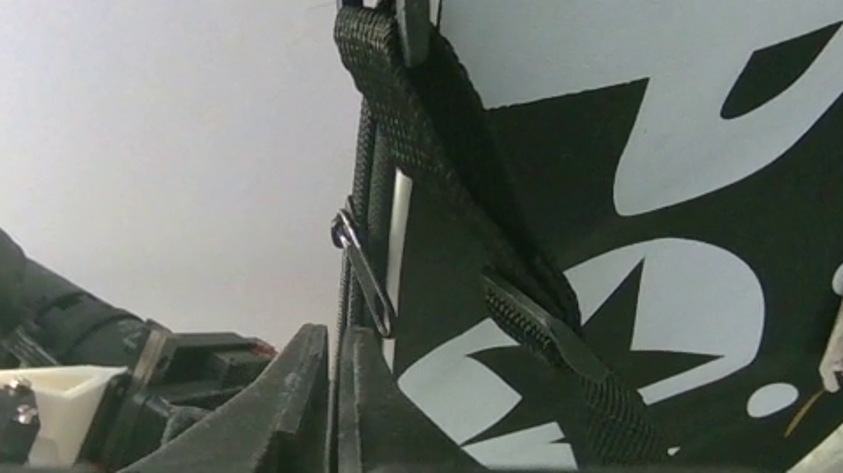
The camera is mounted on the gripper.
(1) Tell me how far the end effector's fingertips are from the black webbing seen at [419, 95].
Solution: 2 inches
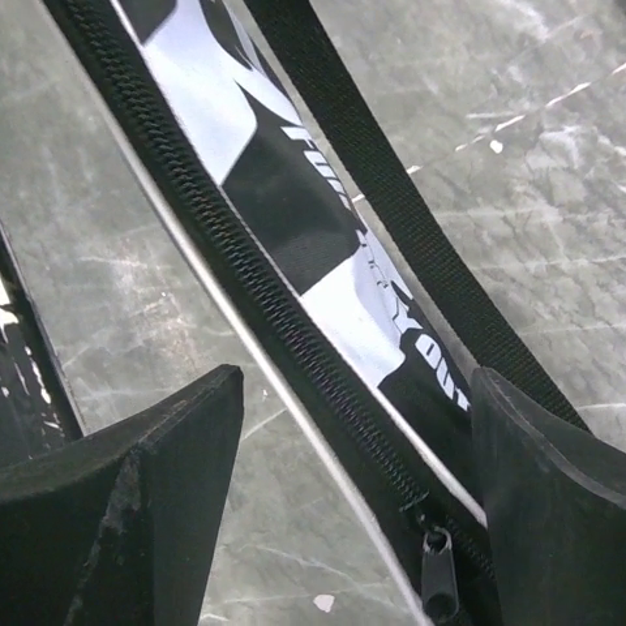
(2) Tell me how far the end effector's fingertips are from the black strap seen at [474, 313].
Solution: 5 inches
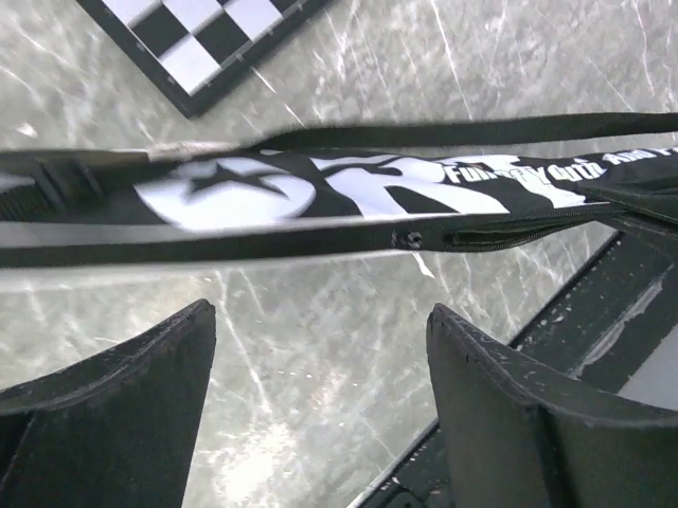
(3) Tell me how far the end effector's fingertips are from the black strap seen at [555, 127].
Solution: 15 inches
